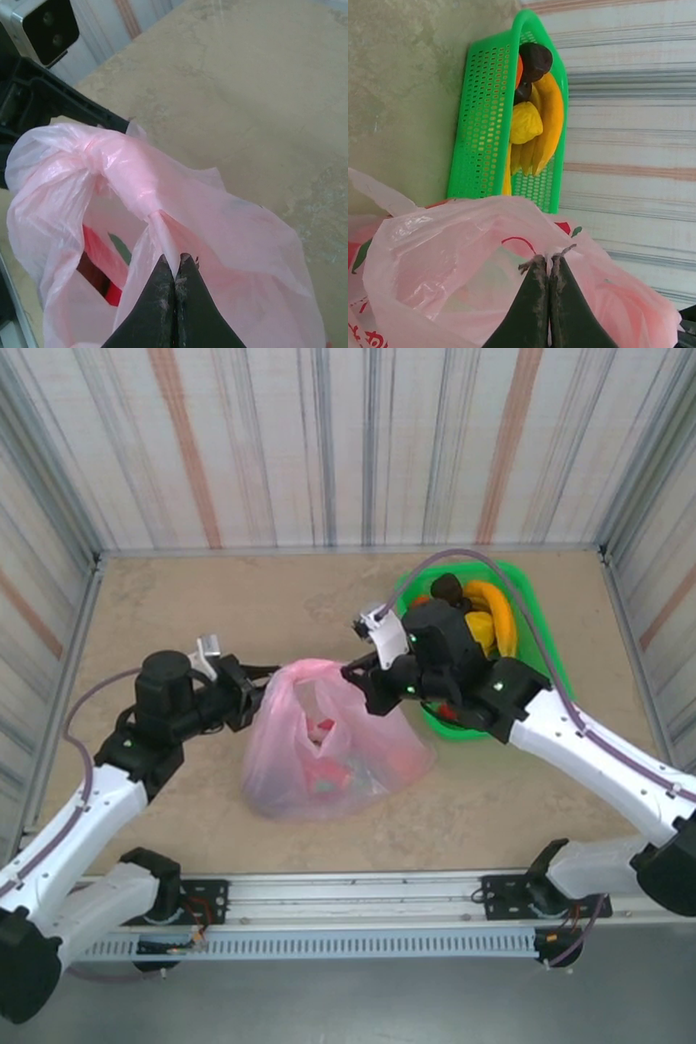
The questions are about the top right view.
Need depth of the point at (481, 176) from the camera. approx. 0.385 metres
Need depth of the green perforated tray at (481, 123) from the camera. approx. 0.398 metres
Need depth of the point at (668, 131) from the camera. approx. 0.788 metres
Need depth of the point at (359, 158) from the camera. approx. 0.300 metres
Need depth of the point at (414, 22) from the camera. approx. 0.347 metres
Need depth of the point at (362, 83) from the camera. approx. 0.295 metres
